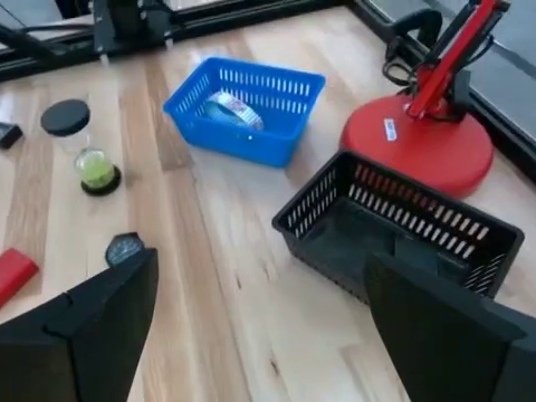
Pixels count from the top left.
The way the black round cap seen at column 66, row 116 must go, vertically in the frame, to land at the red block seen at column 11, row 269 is down.
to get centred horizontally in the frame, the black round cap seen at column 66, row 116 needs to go right.
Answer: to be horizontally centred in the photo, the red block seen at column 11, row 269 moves right.
